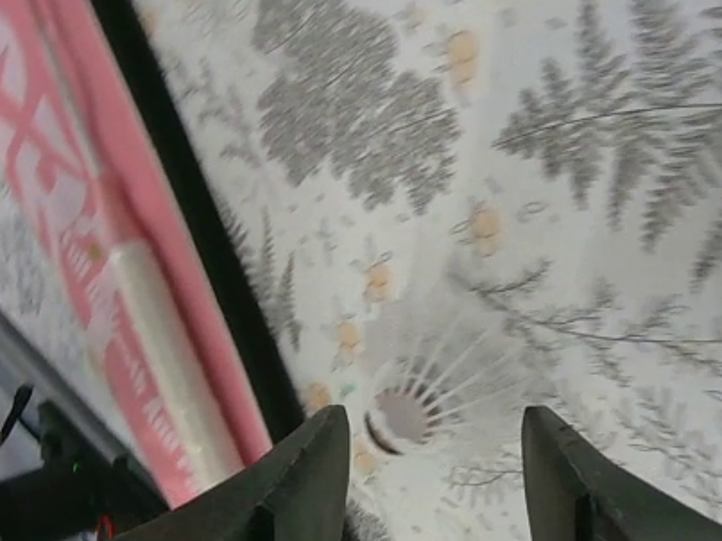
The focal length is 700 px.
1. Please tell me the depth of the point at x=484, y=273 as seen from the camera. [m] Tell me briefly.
Looks like 0.250 meters.
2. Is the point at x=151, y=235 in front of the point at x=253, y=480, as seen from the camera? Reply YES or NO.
NO
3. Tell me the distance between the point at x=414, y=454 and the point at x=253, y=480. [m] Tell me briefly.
Estimated: 0.203 meters.
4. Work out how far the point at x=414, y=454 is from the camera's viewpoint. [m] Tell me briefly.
The camera is 0.294 meters from the point at x=414, y=454.
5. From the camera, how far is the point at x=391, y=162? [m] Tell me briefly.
Somewhere near 0.277 meters.
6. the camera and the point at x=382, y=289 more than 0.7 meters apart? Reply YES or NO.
NO
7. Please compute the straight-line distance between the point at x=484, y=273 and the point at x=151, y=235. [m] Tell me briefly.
About 0.219 meters, straight-line.
